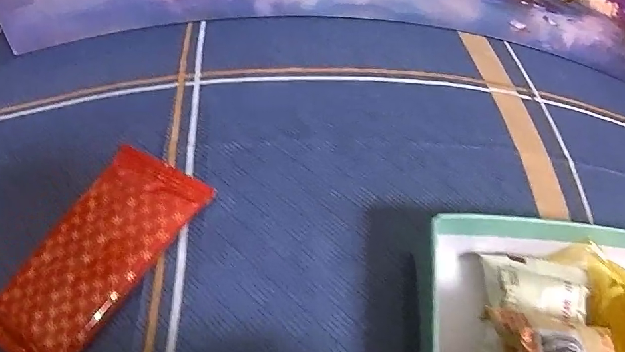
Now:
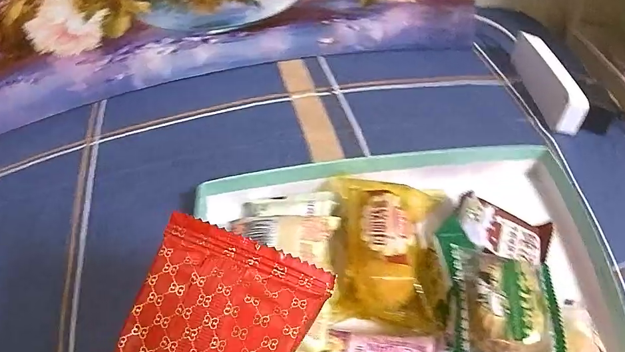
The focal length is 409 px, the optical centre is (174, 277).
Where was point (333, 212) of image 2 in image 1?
[588, 308]
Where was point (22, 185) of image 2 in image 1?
[64, 134]
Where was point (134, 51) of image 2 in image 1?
out of view
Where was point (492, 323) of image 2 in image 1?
out of view
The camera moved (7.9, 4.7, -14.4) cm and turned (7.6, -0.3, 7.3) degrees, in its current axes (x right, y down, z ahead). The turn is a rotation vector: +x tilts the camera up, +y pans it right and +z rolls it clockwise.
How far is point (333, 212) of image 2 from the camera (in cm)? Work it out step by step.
Match in image 1: (588, 308)
Lens distortion: too large to triangulate
Depth by eye ≈ 24.9 cm
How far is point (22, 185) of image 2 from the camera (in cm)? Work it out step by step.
Match in image 1: (64, 134)
Lens distortion: too large to triangulate
Depth by eye ≈ 38.9 cm
